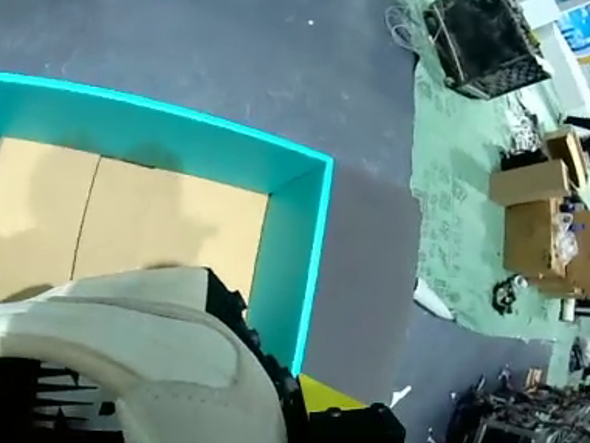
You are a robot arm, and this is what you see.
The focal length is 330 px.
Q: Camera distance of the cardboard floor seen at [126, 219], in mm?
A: 328mm.
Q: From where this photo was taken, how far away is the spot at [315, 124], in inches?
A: 53.3in.
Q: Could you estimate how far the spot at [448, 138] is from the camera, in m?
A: 1.810m.
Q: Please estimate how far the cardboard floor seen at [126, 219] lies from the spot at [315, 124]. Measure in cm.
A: 113.7cm.
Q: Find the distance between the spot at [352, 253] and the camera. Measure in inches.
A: 18.2in.
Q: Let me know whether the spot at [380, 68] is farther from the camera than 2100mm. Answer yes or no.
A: No.
